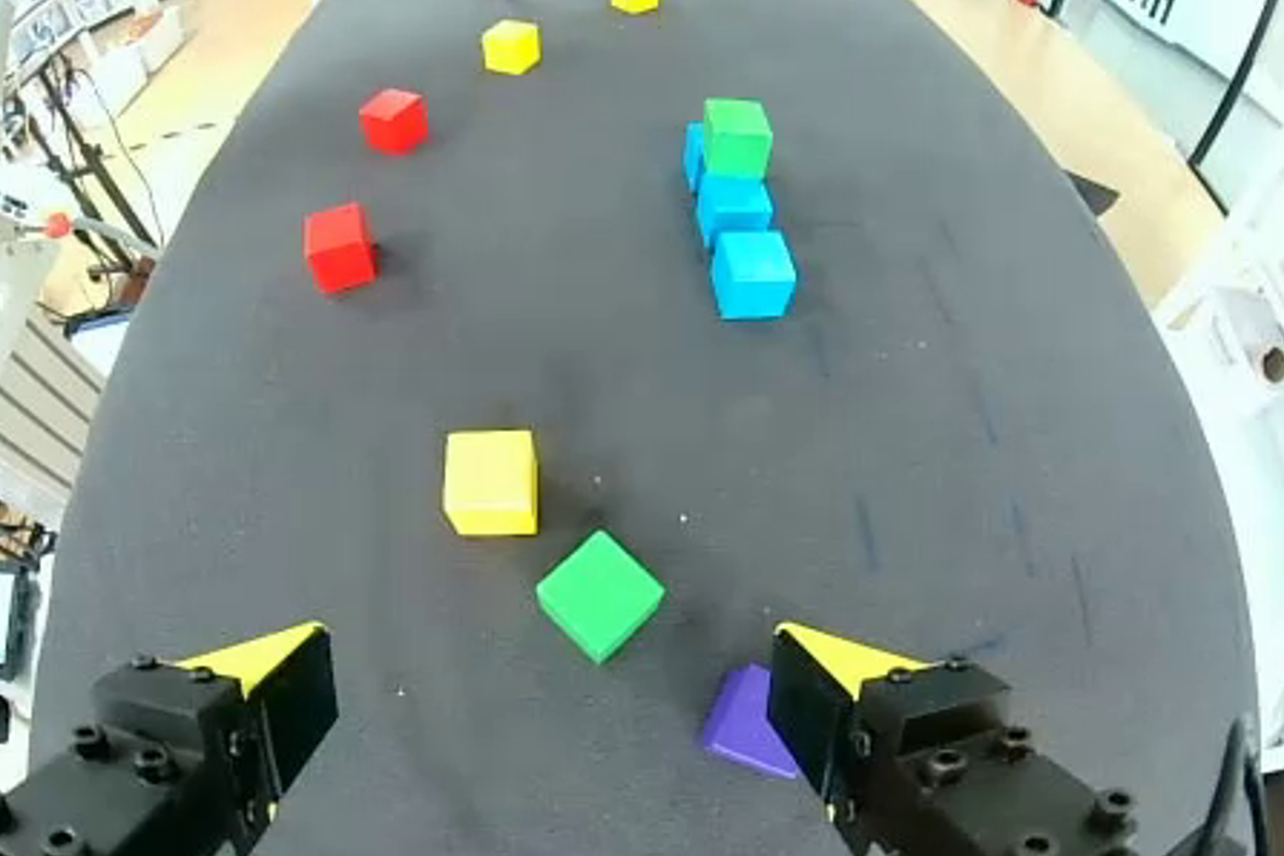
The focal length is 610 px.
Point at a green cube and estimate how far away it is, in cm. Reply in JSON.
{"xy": [598, 593], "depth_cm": 18.7}
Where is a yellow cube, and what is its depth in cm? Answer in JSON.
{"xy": [495, 484], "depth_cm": 20.7}
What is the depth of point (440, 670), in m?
0.205
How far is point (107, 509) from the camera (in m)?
0.237
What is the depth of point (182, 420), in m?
0.260
